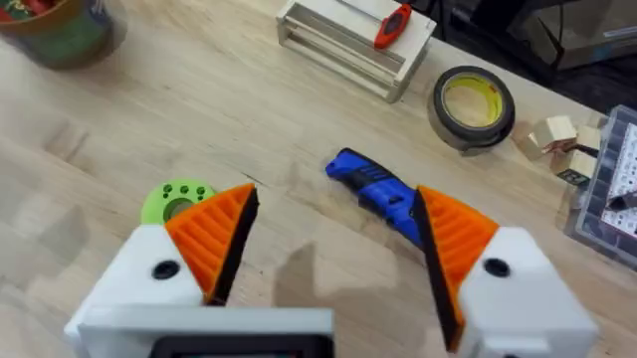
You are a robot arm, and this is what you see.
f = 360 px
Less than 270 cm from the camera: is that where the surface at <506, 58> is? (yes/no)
yes

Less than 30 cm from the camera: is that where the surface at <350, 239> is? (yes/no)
no

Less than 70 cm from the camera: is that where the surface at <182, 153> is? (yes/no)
yes

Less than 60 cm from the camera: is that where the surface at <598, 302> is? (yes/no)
yes

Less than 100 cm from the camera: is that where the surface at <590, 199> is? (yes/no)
yes

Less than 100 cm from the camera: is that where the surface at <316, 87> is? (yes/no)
yes

